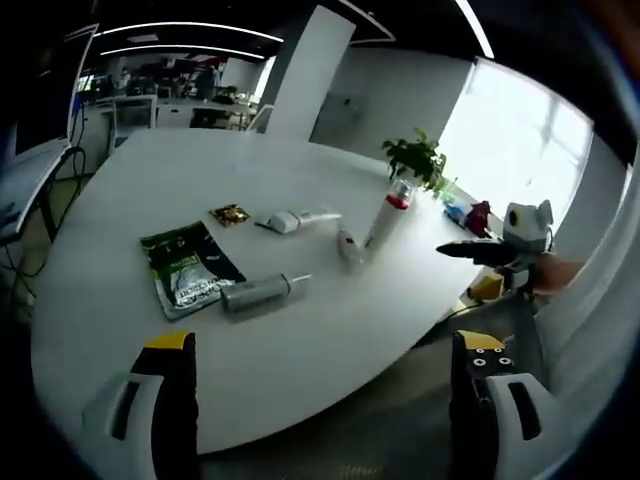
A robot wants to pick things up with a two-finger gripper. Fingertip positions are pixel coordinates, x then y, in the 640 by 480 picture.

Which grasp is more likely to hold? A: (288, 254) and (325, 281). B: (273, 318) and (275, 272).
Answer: B

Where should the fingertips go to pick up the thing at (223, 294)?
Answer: [[248, 276], [284, 315]]

